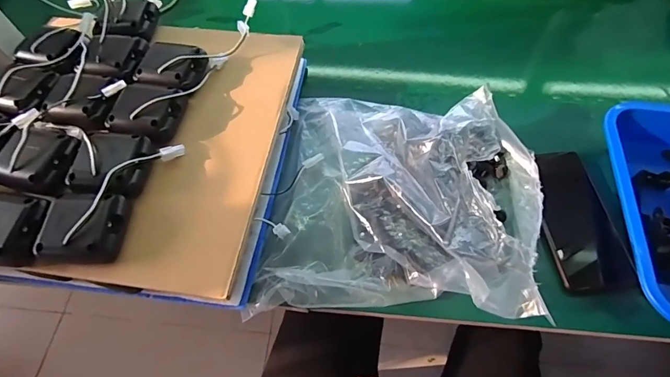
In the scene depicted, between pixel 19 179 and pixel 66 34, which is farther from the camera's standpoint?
pixel 66 34

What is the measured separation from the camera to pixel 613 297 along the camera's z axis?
1.344 feet

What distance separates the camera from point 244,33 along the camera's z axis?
0.487 m

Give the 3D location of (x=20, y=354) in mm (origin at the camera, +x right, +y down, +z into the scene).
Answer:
(-935, 491, 1228)

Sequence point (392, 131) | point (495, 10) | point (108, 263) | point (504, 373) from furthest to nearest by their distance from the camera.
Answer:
point (495, 10) > point (504, 373) > point (392, 131) > point (108, 263)

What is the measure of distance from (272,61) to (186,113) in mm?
122

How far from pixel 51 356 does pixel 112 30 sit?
1.016m

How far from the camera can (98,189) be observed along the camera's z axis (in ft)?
1.234

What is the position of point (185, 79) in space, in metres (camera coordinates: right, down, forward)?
(-0.171, -0.125, 0.457)

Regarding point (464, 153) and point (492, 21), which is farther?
point (492, 21)

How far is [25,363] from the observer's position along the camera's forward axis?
1223 mm

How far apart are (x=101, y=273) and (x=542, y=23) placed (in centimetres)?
83.5

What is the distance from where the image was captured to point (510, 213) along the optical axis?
443mm

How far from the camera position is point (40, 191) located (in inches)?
15.74

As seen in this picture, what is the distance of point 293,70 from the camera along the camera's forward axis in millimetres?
488

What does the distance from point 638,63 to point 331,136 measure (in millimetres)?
703

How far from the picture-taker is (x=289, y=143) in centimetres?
49.6

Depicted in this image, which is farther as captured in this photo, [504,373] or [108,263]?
[504,373]

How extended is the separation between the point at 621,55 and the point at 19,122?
97.7 cm

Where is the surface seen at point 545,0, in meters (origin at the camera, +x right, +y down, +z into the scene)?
(0.389, -0.347, 0.715)

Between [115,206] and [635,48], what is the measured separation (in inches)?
35.79

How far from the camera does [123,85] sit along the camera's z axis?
444 mm

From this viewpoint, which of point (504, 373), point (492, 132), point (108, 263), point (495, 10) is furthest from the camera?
point (495, 10)
